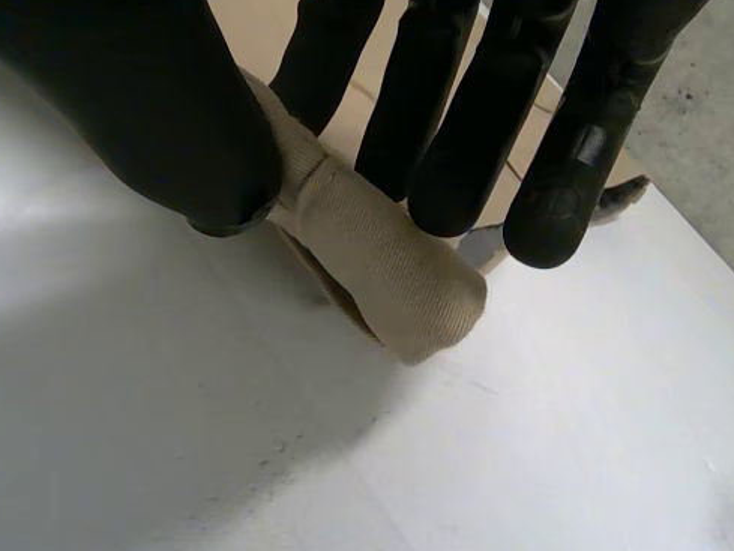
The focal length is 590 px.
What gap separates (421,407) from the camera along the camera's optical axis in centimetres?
18.8

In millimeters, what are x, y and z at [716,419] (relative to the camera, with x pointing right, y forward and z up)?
(186, 317, -77)

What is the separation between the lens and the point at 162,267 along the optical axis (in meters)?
0.159

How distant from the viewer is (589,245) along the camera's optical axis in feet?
1.182

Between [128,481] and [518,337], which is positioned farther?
[518,337]

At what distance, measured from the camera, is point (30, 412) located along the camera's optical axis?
0.119m

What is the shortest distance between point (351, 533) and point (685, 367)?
0.261 meters

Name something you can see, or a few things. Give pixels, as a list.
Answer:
- shorts (383, 270)

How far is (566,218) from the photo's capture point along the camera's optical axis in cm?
11.2

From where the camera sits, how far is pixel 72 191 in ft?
0.512

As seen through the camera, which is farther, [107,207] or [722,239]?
[722,239]

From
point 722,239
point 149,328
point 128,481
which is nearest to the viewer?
point 128,481

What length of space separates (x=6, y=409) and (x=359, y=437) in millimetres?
87

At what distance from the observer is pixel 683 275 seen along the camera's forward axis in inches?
17.75

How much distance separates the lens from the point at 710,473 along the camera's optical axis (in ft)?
0.905

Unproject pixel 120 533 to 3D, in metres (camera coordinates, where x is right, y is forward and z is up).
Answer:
(-0.048, 0.117, -0.051)

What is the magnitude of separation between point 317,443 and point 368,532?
2.5 centimetres

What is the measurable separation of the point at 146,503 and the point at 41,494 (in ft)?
0.066
